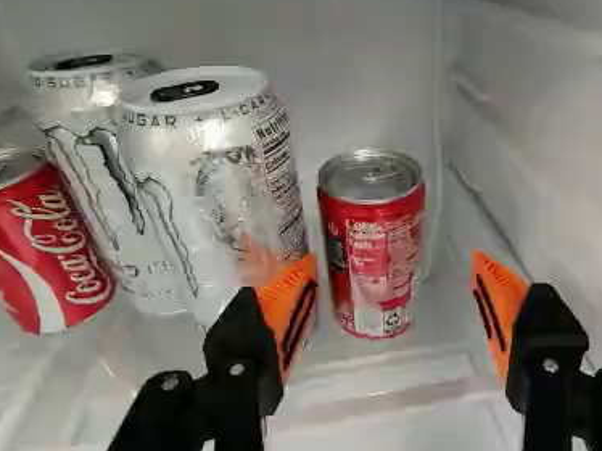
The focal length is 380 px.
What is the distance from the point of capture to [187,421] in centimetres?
12.7

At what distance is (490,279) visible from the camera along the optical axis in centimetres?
15.5

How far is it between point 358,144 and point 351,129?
1.7 cm

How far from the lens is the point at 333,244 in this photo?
8.03 inches

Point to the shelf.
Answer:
(366, 406)

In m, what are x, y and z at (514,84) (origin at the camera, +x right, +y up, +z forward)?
(0.145, 0.097, 0.235)

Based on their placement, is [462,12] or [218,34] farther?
[218,34]

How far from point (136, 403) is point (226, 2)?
31.6 centimetres

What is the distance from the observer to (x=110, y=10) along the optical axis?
343 mm

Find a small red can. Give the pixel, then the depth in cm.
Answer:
(375,256), 19.6 cm

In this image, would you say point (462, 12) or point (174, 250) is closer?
point (174, 250)

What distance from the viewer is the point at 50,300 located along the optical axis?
270 millimetres

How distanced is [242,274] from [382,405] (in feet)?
0.341

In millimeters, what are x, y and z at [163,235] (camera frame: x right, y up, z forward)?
(-53, -4, 174)

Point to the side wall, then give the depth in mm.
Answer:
(597, 168), 165 mm

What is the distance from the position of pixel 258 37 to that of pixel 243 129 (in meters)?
0.245

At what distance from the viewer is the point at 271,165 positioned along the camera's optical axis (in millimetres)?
155

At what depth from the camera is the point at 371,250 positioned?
7.64 inches

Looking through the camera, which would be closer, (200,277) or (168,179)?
(168,179)

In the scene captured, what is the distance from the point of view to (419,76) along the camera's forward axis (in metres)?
0.361
